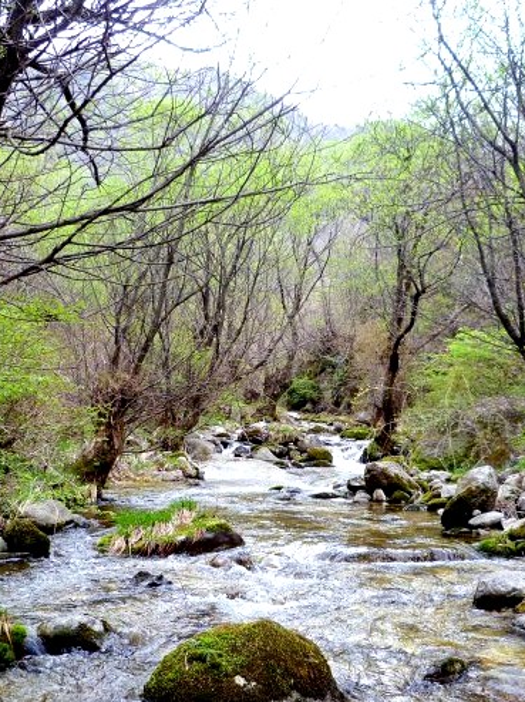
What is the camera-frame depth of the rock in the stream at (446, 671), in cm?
489.1
